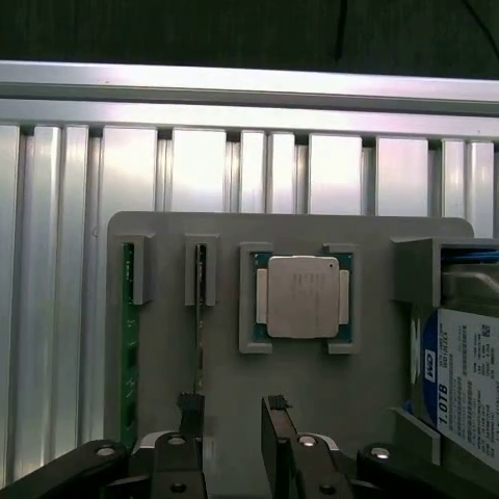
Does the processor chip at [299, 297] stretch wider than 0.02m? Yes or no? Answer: Yes
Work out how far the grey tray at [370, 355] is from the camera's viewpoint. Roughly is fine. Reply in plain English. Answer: The camera's distance to the grey tray at [370, 355] comes out to 0.23m.
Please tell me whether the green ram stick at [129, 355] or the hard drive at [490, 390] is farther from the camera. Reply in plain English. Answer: Of the green ram stick at [129, 355] and the hard drive at [490, 390], the more remote from the camera is the green ram stick.
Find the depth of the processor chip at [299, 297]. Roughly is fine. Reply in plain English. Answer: In this image, the depth of the processor chip at [299, 297] is roughly 0.21m.
